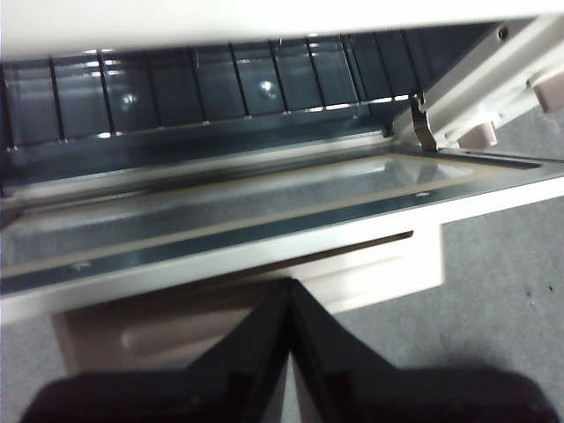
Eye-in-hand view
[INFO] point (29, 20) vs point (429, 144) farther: Point (429, 144).
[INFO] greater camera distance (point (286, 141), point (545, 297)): Point (545, 297).
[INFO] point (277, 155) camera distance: 26.6 centimetres.
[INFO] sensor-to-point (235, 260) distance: 12.0 centimetres.
